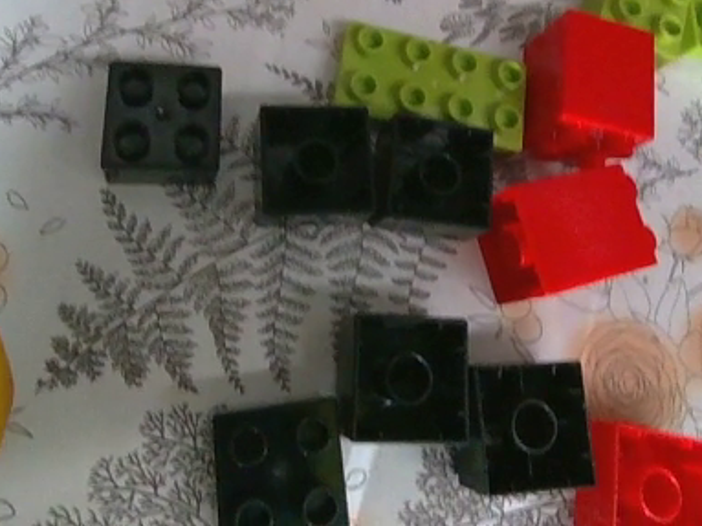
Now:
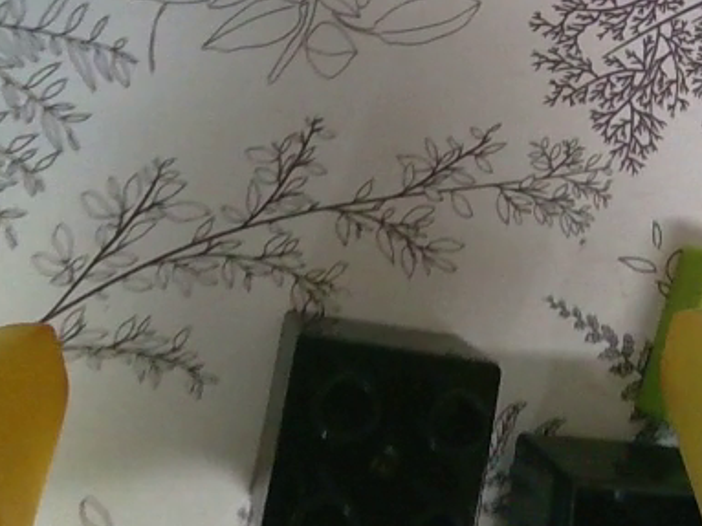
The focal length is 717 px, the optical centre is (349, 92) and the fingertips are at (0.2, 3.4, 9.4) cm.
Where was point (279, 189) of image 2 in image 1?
[102, 24]
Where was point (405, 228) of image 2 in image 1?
[176, 36]
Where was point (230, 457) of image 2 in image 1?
[89, 162]
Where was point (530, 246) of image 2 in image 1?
[252, 40]
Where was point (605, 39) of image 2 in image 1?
out of view
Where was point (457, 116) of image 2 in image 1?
out of view
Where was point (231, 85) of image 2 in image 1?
out of view
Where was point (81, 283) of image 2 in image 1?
out of view
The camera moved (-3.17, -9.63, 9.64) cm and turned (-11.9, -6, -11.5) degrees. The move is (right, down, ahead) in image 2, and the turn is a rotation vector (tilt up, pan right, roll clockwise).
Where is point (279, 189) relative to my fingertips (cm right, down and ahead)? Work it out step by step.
In image 1: (102, 24)
Lens distortion: small
Without the rotation = (102, 24) rotated by (11.9, 6, 11.5) degrees = (207, -169)
Disparity in y = -169 − 189 = -358 px
Pixels from centre = -169 − 92 = -261 px
Depth = (focal length × move down − pixels from centre × move ahead) / disparity = (717 × (-9.63) − (-261) × 9.64) / (-358) = (-6904.71 − (-2516.04)) / (-358) = -4388.67 / (-358) = 12.3 cm
Right of the camera = (x − centre x) × depth / focal length = (279 − 349) × 12.3 / 717 = -1.2 cm
Down from the camera = (y − centre y) × depth / focal length = (189 − 92) × 12.3 / 717 = 1.7 cm
From the fingertips = (right, down, depth) − fingertips = (-1.2, 1.7, 12.3) − (0.2, 3.4, 9.4) = (-1.4, -1.7, 2.9) cm
If I closed now, would that point be between the fingertips? no
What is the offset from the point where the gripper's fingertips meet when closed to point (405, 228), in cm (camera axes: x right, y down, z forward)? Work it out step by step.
In image 1: (176, 36)
Lens distortion: small
Without the rotation = (176, 36) rotated by (11.9, 6, 11.5) degrees = (278, -142)
Disparity in y = -142 − 228 = -370 px
Pixels from centre = -142 − 92 = -234 px
Depth = (focal length × move down − pixels from centre × move ahead) / disparity = (717 × (-9.63) − (-234) × 9.64) / (-370) = (-6904.71 − (-2255.76)) / (-370) = -4648.95 / (-370) = 12.6 cm
Right of the camera = (x − centre x) × depth / focal length = (405 − 349) × 12.6 / 717 = 1.0 cm
Down from the camera = (y − centre y) × depth / focal length = (228 − 92) × 12.6 / 717 = 2.4 cm
From the fingertips = (right, down, depth) − fingertips = (1.0, 2.4, 12.6) − (0.2, 3.4, 9.4) = (0.8, -1.0, 3.2) cm
If I closed now, would that point be between the fingertips? no
